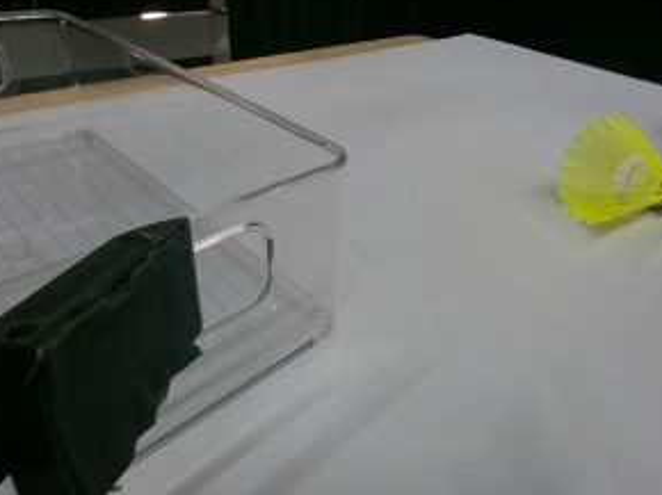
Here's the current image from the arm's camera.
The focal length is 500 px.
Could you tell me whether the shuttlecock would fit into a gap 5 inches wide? Yes.
